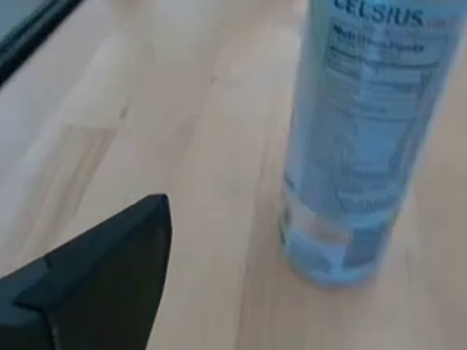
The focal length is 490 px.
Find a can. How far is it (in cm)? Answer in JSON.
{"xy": [376, 94], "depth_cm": 16.8}
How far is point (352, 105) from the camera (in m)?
0.173
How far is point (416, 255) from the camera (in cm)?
26.0
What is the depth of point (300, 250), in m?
0.231
